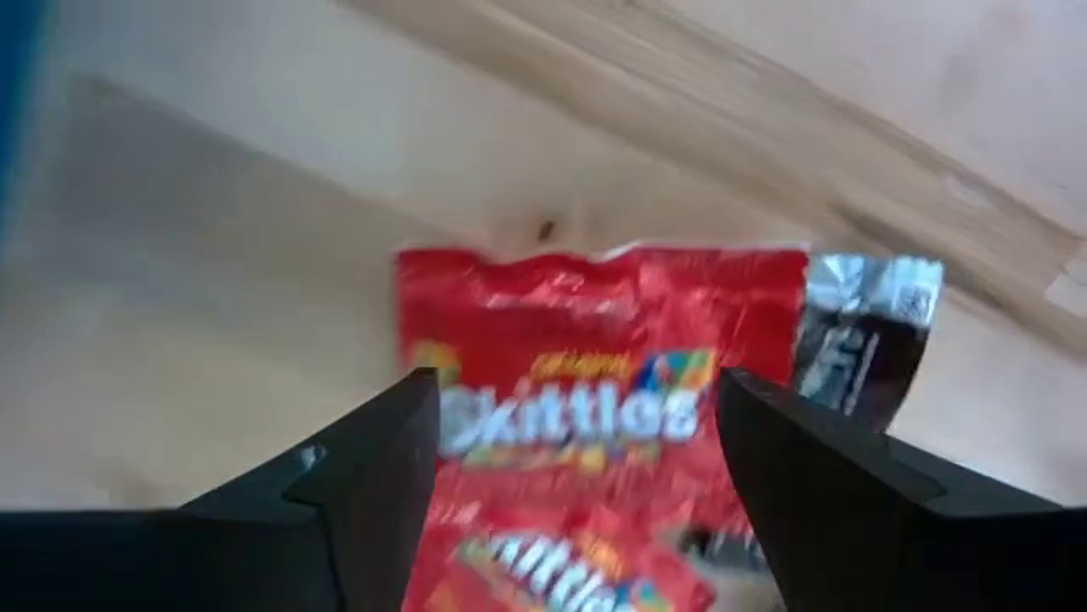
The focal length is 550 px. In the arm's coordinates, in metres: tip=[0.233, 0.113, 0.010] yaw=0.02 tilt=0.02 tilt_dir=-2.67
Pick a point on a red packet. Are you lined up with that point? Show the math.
Red packet: at (603, 408)
Where the gripper would land: (590, 367)
Gap right in the image ~ 0.003 m
Gap up in the image ~ -0.010 m
Image right, in the arm's axes = (cos(yaw), sin(yaw)) = (cos(0.02), sin(0.02)) = (1.000, 0.020)
Image up, in the arm's axes = (-sin(yaw), cos(yaw)) = (-0.020, 1.000)
Move = gap right * image right + gap up * image up = 0.003 * (1.000, 0.020) + (-0.010) * (-0.020, 1.000) = (0.003, -0.010) m
Target = tip + move = (0.233, 0.113) + (0.003, -0.010) = (0.236, 0.103) m
Distance to move = sqrt(0.003**2 + (-0.010)**2) = 0.010 m
Lined up (within 0.02 m)? 0.010 < 0.02, so yes
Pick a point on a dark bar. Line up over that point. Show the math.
Dark bar: at (867, 332)
Where the gripper would land: (590, 367)
Gap right in the image ~ 0.059 m
Gap up in the image ~ 0.008 m
Image right, in the arm's axes = (cos(yaw), sin(yaw)) = (cos(0.02), sin(0.02)) = (1.000, 0.020)
Image up, in the arm's axes = (-sin(yaw), cos(yaw)) = (-0.020, 1.000)
Move = gap right * image right + gap up * image up = 0.059 * (1.000, 0.020) + 0.008 * (-0.020, 1.000) = (0.059, 0.009) m
Target = tip + move = (0.233, 0.113) + (0.059, 0.009) = (0.292, 0.122) m
Distance to move = sqrt(0.059**2 + 0.009**2) = 0.060 m
Lined up to begin with (within 0.02 m)? 0.060 >= 0.02, so no
